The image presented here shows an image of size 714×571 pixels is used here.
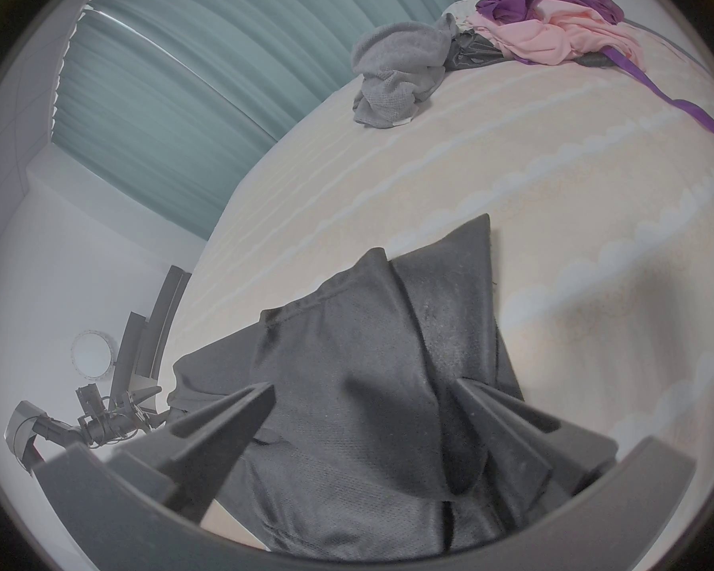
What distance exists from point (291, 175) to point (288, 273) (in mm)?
294

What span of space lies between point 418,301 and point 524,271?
2.30 inches

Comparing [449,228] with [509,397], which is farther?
[449,228]

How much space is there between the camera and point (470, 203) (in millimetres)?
122

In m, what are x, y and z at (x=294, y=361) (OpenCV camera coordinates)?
(-0.045, 0.055, 0.143)

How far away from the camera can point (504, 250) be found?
0.098 m

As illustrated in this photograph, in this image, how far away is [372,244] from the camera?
0.533 ft

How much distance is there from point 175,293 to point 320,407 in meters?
2.548

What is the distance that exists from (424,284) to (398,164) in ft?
0.475

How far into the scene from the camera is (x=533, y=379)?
0.068 metres

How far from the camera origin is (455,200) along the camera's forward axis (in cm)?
13.0

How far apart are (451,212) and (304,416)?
16.5 cm

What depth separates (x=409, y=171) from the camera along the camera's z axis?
0.173m

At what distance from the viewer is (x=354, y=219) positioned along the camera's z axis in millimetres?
191

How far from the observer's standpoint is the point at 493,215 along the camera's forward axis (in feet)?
0.356

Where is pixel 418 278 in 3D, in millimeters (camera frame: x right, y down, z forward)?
(35, -4, 113)

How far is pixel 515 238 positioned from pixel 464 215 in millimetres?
37

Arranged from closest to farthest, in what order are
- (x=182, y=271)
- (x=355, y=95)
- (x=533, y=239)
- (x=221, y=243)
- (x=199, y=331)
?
(x=533, y=239), (x=199, y=331), (x=355, y=95), (x=221, y=243), (x=182, y=271)

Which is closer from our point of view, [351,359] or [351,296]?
[351,359]

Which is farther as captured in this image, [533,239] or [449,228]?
[449,228]

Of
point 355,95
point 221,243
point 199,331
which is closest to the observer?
point 199,331

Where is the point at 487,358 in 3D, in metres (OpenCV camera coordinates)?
(0.057, 0.032, 0.079)

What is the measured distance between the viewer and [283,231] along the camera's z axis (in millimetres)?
286
